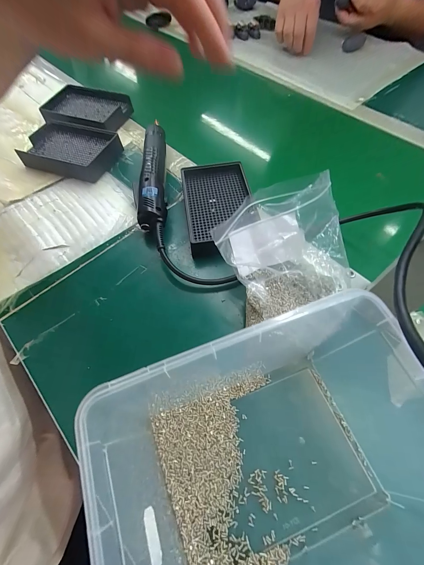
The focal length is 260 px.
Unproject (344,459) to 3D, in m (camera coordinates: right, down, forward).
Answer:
(0.112, 0.150, 0.218)

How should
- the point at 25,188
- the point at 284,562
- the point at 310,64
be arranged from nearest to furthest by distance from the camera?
the point at 284,562, the point at 25,188, the point at 310,64

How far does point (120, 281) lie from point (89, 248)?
0.236ft

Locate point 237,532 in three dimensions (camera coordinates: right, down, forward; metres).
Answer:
(0.019, 0.191, 0.197)

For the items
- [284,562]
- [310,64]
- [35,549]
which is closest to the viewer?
[284,562]

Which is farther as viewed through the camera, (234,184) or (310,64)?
(310,64)

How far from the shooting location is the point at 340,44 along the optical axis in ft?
1.99

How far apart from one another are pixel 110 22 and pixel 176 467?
0.993 ft

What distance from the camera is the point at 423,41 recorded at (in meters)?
0.72

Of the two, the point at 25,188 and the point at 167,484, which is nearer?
the point at 167,484

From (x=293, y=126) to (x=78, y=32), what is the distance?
855 mm

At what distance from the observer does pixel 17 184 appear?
0.41 metres

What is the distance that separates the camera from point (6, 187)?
15.88 inches

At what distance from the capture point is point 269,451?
0.728 ft

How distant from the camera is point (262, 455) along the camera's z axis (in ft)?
0.72

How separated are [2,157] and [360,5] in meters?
0.82

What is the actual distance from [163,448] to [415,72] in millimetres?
863

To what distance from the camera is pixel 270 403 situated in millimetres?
240

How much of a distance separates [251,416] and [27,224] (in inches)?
14.49

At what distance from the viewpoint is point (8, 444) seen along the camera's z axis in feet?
0.80

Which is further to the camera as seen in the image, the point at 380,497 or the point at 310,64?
the point at 310,64

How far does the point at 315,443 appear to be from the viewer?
22.4 centimetres

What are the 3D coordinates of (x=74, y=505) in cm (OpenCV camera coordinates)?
(-18.1, 29.3, 33.7)
